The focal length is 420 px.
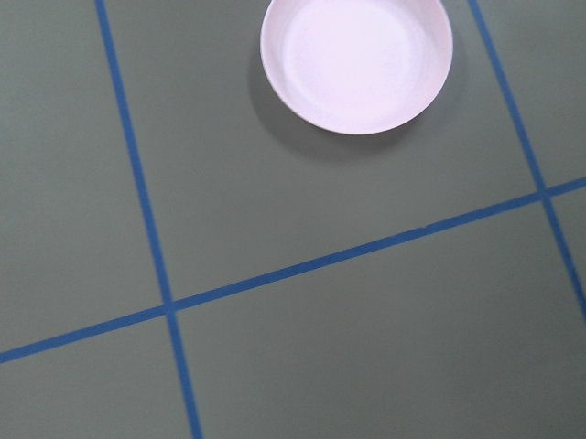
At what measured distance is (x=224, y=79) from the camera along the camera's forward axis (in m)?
0.454

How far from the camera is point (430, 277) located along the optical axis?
433 mm

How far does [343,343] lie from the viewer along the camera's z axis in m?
0.420

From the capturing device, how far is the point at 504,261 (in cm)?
43.8

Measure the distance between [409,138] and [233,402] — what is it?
1.058 ft

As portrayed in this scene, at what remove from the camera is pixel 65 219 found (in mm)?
427

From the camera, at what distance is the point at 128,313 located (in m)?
0.416

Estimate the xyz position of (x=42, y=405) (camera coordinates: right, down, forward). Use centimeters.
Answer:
(-23.8, 17.5, 40.1)

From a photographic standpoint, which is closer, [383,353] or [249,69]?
[383,353]

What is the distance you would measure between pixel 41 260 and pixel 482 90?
1.616 feet

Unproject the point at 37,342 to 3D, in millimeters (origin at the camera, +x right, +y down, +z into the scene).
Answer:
(-247, 117, 409)

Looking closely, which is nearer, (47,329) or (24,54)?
(47,329)

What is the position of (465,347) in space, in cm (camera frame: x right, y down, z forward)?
(17.2, 12.6, 42.4)

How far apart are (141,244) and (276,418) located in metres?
0.215

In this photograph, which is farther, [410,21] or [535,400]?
[410,21]

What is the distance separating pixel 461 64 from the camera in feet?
1.534

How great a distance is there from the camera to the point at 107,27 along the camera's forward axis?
18.03 inches

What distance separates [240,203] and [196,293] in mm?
100

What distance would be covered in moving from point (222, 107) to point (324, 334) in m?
0.257

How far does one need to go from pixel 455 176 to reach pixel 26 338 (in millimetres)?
460

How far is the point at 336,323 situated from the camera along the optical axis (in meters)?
0.423
